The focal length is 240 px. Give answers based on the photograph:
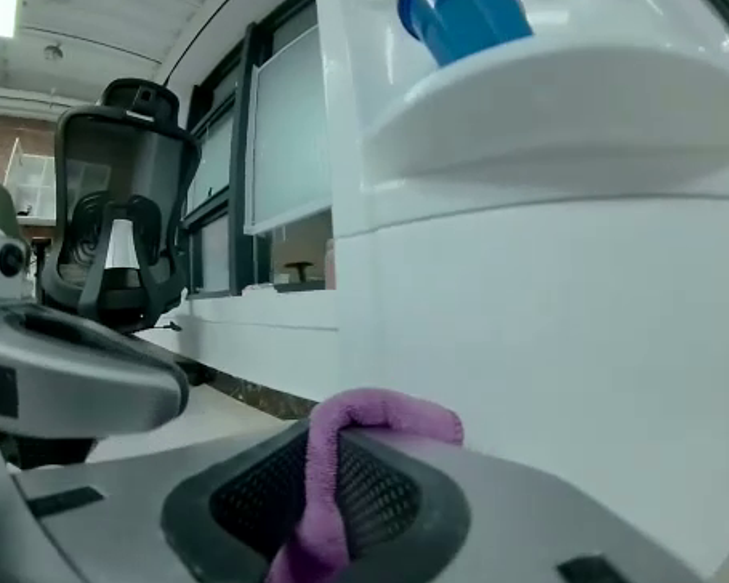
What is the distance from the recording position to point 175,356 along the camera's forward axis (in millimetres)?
976

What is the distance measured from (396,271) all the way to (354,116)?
10.2 centimetres

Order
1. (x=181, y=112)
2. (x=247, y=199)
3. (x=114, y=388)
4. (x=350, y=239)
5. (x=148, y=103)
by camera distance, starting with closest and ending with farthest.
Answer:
(x=114, y=388) < (x=350, y=239) < (x=148, y=103) < (x=247, y=199) < (x=181, y=112)

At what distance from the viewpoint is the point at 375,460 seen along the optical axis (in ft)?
0.229

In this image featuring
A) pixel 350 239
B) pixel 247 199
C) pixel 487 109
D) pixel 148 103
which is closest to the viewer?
pixel 487 109

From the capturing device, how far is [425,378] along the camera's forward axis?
114mm

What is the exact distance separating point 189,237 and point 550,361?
88.07 inches

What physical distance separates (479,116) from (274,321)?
2.140ft

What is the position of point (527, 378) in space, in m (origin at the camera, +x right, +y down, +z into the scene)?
(0.070, 0.036, 0.092)

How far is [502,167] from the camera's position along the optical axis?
3.72 inches

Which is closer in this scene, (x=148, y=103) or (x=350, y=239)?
(x=350, y=239)

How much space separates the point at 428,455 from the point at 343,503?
0.046 meters

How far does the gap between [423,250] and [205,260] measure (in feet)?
6.509

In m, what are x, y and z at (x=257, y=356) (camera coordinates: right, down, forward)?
(-0.328, 0.202, 0.684)

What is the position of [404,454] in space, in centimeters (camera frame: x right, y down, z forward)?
(1.5, 5.3, 7.1)

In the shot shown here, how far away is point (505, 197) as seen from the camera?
0.314ft

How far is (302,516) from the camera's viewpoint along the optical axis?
8.1 cm

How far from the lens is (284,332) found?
2.053ft

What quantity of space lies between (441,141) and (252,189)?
1.386 m

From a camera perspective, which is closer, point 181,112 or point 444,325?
point 444,325

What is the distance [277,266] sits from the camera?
1.337 meters

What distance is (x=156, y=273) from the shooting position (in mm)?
666

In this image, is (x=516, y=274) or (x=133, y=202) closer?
(x=516, y=274)
